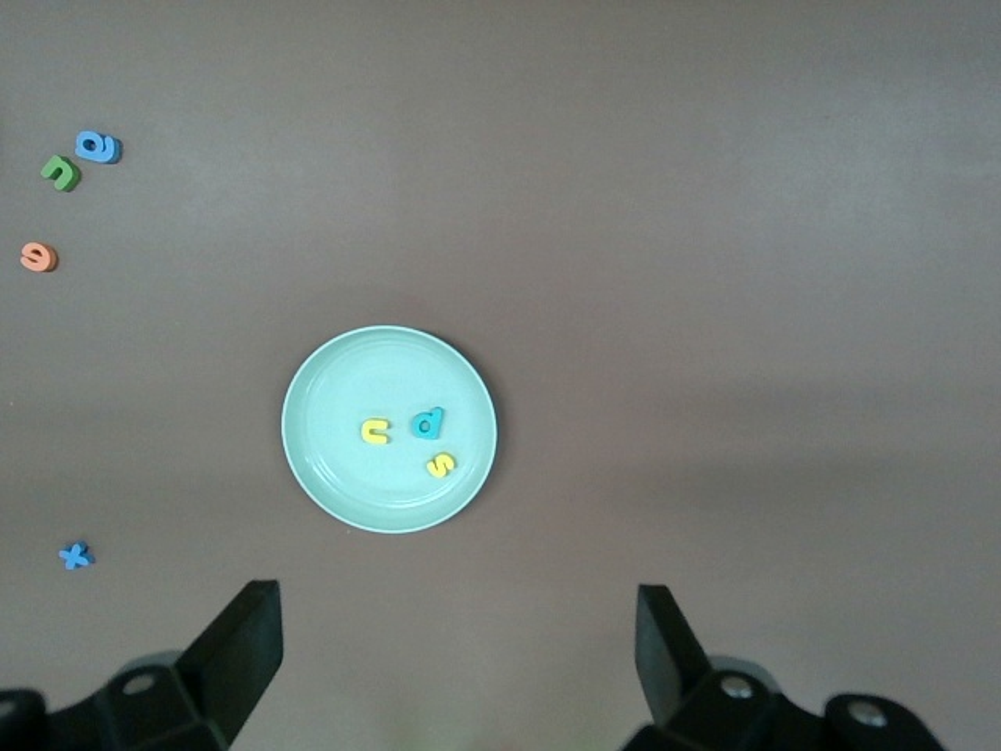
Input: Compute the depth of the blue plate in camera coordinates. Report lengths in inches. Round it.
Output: I'd say 23 inches.
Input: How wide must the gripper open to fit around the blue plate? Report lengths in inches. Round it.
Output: Looks like 8 inches.
